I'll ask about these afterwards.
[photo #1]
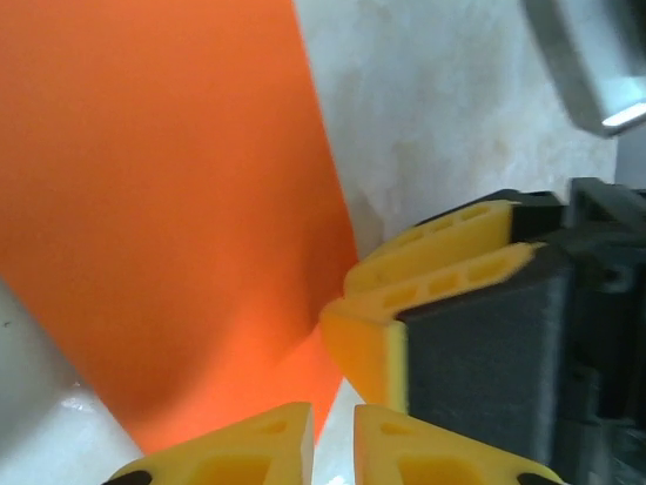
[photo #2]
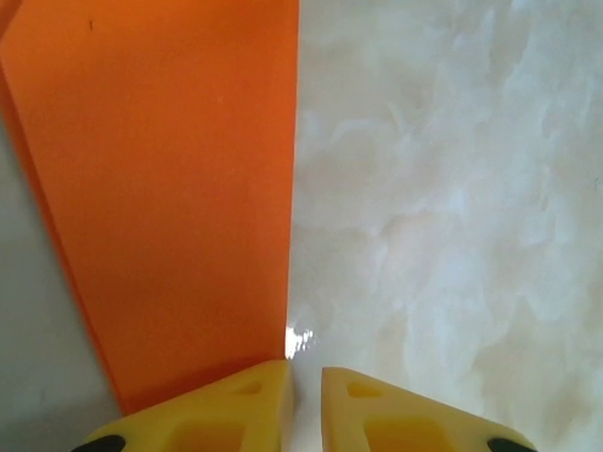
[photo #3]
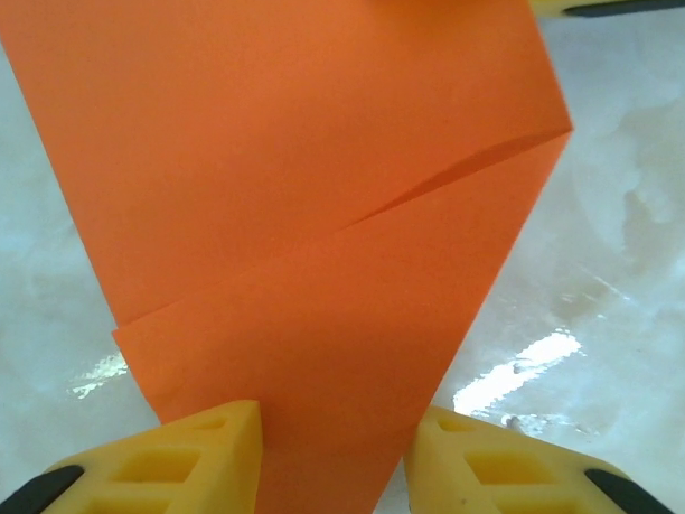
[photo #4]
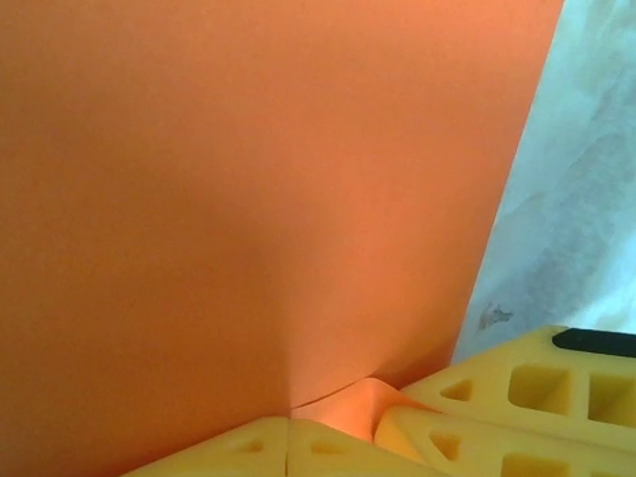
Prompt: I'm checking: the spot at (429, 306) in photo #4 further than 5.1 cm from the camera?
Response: Yes.

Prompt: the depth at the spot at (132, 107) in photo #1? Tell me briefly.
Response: That's 10.0 cm.

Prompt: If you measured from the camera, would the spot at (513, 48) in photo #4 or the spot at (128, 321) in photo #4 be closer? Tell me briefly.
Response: The spot at (128, 321) in photo #4 is nearer the lens.

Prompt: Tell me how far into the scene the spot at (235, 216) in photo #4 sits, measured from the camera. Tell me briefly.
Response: Looks like 6.8 cm.

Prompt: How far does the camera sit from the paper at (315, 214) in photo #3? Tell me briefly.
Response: About 9.3 cm.

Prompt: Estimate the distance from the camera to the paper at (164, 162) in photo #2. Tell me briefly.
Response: 8.2 cm or so.

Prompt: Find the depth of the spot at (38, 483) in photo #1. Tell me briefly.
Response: Approximately 9.8 cm.

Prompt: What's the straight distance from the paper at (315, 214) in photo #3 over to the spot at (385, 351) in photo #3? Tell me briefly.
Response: Looks like 3.2 cm.

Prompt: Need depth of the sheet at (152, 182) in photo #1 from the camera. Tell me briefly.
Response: Roughly 10.6 cm.

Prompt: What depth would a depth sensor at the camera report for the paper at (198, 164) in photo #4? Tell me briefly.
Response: I'd say 6.2 cm.

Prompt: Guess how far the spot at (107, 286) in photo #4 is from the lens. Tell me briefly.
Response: 6.0 cm, roughly.

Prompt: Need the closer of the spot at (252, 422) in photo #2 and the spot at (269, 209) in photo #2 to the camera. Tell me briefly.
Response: The nearer one is the spot at (252, 422) in photo #2.

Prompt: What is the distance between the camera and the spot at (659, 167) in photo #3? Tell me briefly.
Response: Its depth is about 10.7 cm.

